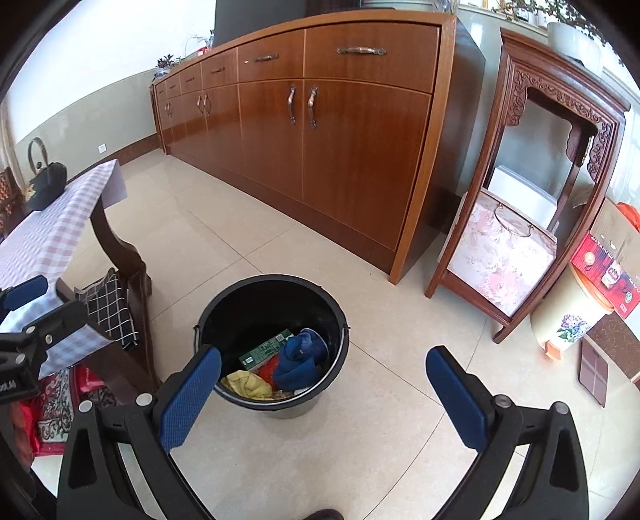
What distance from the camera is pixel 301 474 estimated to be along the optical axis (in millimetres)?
390

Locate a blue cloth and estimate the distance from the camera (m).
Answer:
[298, 360], 0.419 m

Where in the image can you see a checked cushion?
(110,308)

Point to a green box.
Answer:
(266, 349)

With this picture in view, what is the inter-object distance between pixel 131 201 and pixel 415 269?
5.473 feet

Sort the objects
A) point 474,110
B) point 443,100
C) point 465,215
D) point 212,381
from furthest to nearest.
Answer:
1. point 474,110
2. point 465,215
3. point 443,100
4. point 212,381

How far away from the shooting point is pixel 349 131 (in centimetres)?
56.7

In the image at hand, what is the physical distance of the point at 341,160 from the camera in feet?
2.116

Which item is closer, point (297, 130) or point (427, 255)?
point (297, 130)

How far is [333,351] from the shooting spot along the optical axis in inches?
16.25

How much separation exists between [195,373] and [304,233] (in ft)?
2.834

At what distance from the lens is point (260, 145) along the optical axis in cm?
84.8

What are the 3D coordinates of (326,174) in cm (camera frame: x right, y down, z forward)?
(1.2, -31.3, 71.6)

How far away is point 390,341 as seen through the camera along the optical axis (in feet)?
2.048

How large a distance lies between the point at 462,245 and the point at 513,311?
24.8 cm

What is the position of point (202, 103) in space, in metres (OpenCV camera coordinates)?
(-0.633, -0.908, 0.942)

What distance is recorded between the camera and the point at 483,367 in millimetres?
556

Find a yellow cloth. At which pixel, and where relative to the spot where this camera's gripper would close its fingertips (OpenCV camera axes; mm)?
(248, 385), offset (-134, 159, 265)

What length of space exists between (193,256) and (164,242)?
0.211 metres

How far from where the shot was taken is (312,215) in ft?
2.897
